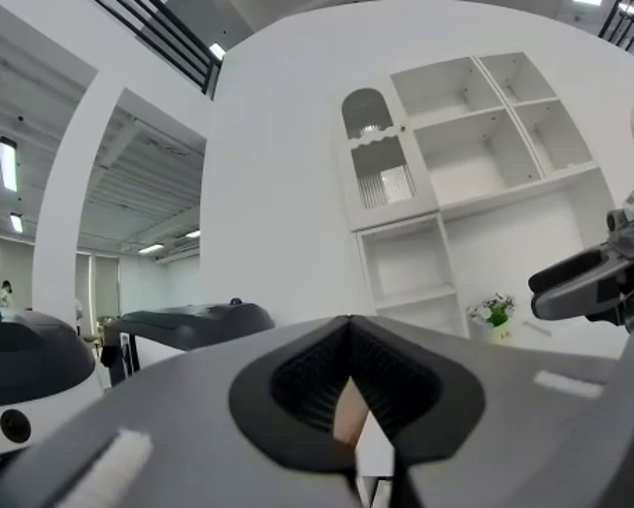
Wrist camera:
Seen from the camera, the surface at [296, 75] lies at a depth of 1.18 m.
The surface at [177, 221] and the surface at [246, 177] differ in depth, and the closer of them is the surface at [246, 177].
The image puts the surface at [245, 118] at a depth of 1.35 m.
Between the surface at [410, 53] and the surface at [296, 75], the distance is 0.80 m.
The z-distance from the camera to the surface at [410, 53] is 0.82 m.
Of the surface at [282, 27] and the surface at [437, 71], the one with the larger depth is the surface at [282, 27].
